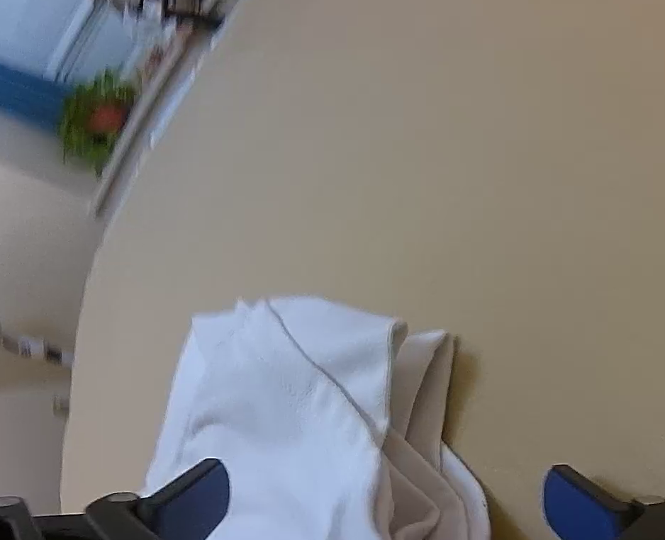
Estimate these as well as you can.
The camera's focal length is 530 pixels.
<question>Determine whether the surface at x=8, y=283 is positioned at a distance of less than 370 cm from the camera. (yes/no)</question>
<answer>yes</answer>
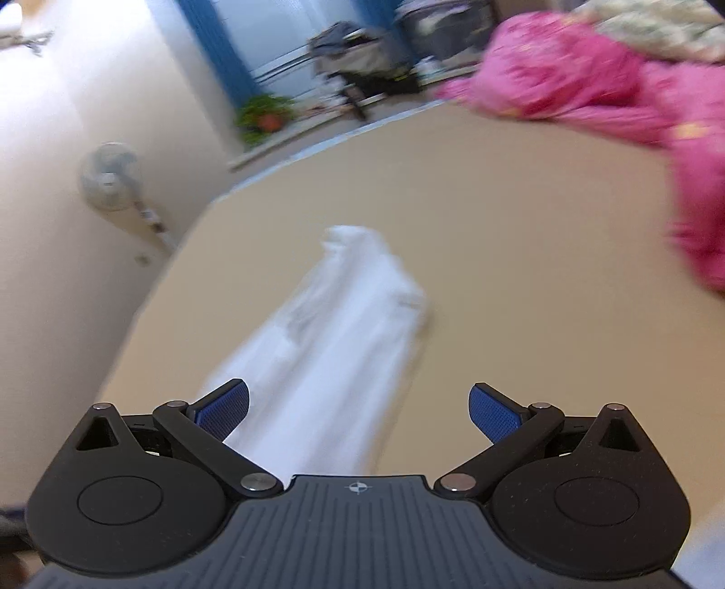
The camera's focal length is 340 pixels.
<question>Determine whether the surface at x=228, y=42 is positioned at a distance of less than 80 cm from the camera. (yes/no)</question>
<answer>no</answer>
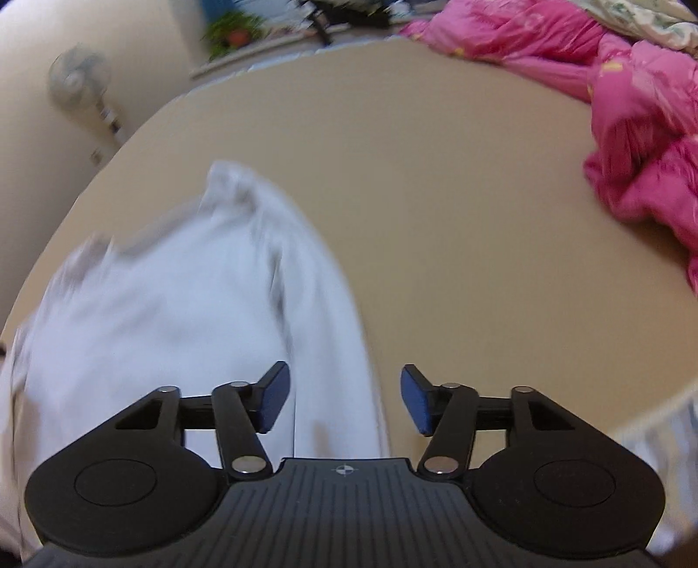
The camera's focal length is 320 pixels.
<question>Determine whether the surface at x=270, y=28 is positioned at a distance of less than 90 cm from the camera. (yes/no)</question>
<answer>no</answer>
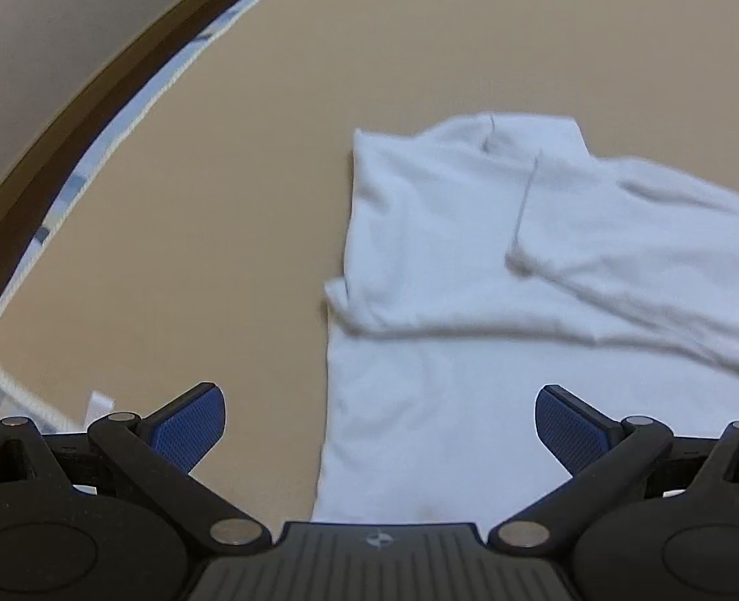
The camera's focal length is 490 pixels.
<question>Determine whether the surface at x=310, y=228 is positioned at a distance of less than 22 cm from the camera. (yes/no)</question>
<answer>no</answer>
